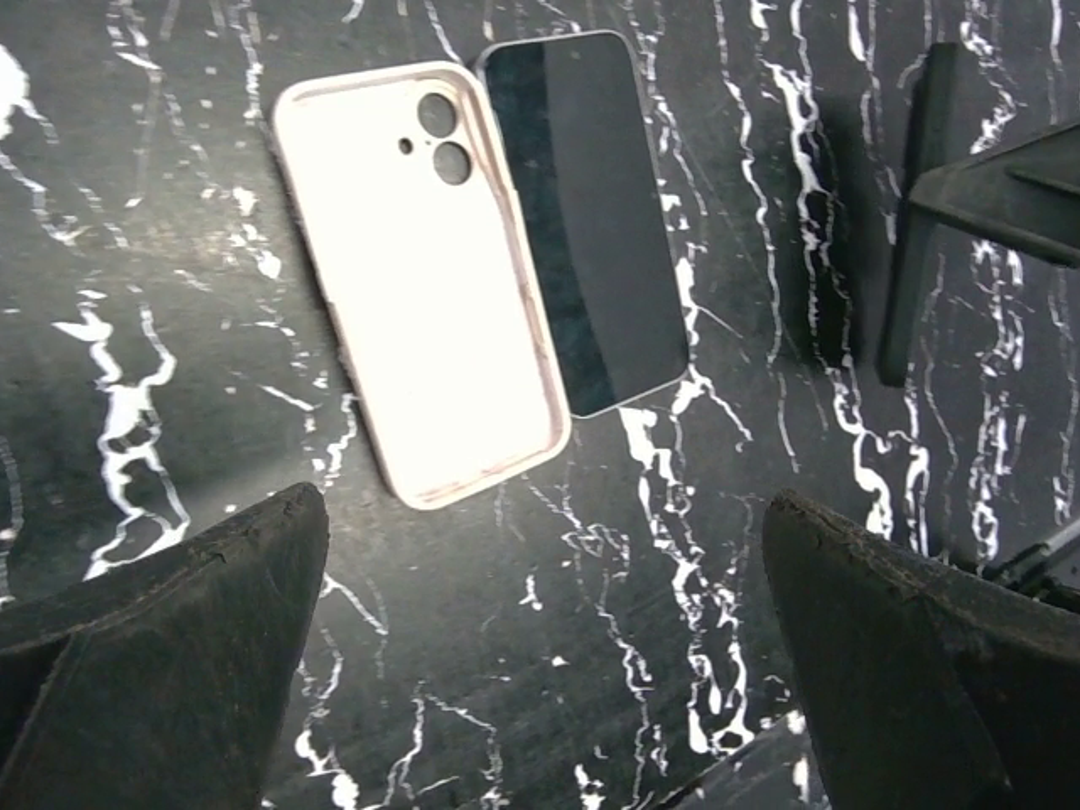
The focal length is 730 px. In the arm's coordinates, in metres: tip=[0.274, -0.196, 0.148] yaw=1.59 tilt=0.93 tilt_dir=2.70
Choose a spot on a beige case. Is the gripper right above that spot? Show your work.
Beige case: at (415, 237)
Spot straight below the gripper: (355, 437)
Error right in the picture ≈ 0.021 m
Error up in the picture ≈ 0.072 m
Picture right, in the arm's axes = (cos(yaw), sin(yaw)) = (cos(1.59), sin(1.59)) = (-0.019, 1.000)
Picture up, in the arm's axes = (-sin(yaw), cos(yaw)) = (-1.000, -0.019)
Move = error right × picture right + error up × picture up = 0.021 × (-0.019, 1.000) + 0.072 × (-1.000, -0.019) = (-0.072, 0.020) m
Goal = tip + move = (0.274, -0.196) + (-0.072, 0.020) = (0.202, -0.176) m
Length of the move = √((-0.072)² + 0.020²) = 0.075 m
Lined up (within 0.02 m)? 0.075 ≥ 0.02, so no
